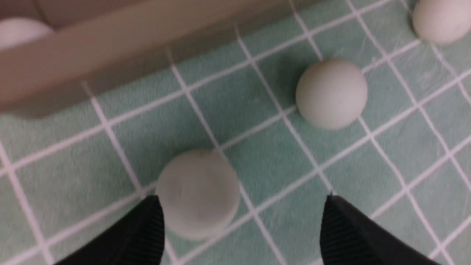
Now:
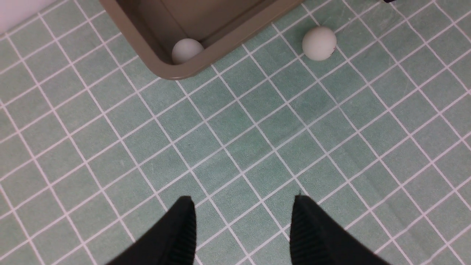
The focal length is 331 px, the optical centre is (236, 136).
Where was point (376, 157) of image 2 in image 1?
out of view
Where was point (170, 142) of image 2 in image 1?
out of view
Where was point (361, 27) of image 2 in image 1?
[392, 78]
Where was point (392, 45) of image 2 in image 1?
[439, 120]
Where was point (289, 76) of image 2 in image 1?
[262, 151]
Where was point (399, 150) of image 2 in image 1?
out of view
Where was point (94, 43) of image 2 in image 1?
out of view
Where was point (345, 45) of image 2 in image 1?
[367, 106]
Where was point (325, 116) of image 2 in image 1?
hidden
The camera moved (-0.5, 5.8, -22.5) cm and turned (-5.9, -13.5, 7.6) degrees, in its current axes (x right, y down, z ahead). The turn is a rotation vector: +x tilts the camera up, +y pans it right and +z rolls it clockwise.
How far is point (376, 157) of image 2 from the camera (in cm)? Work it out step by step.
In image 1: out of view, so can't triangulate
Depth ≈ 38.7 cm
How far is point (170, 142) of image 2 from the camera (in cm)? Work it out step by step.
In image 1: out of view, so can't triangulate
Depth ≈ 39.1 cm
